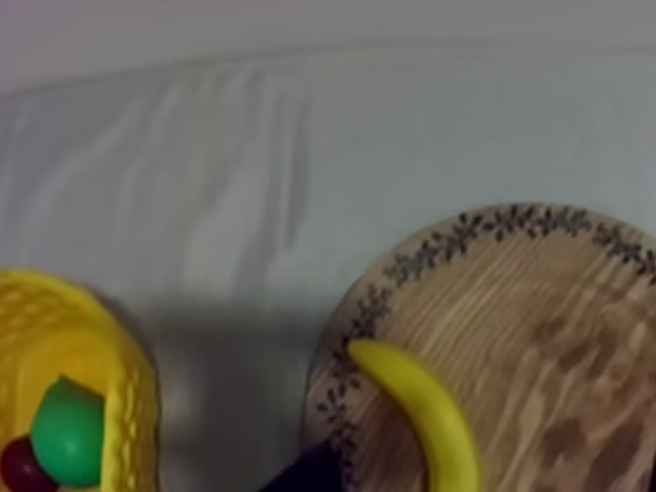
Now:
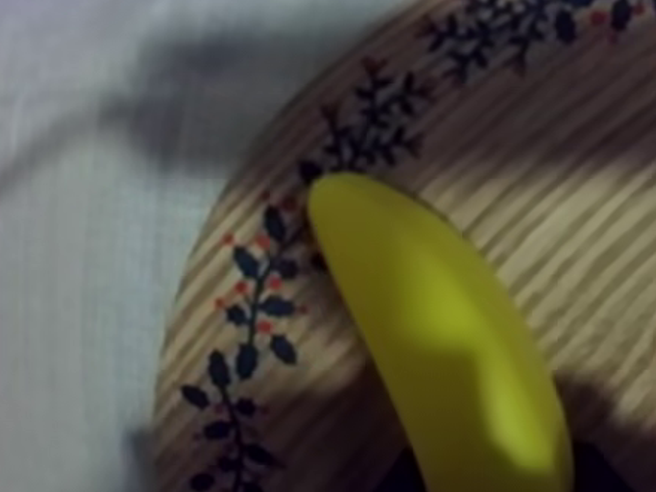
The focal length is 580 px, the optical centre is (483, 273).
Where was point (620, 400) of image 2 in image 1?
[476, 383]
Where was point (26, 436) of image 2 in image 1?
[221, 464]
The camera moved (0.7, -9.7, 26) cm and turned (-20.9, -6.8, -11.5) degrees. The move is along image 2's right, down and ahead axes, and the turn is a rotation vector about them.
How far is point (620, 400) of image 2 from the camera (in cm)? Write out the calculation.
Match in image 1: (476, 383)
Lens distortion: small
With the camera's turn undone = (476, 383) rotated by (20.9, 6.8, 11.5) degrees = (545, 174)
Parallax in y = 174 − 400 = -226 px
Pixels from centre = 174 − 273 = -99 px
Depth = (focal length × move down − pixels from centre × move ahead) / parallax = (580 × (-9.7) − (-99) × 26) / (-226) = (-5626 − (-2574)) / (-226) = -3052 / (-226) = 13.5 cm
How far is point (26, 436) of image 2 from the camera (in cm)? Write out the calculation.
Match in image 1: (221, 464)
Lens distortion: too large to triangulate
Estimated depth ≈ 14.8 cm
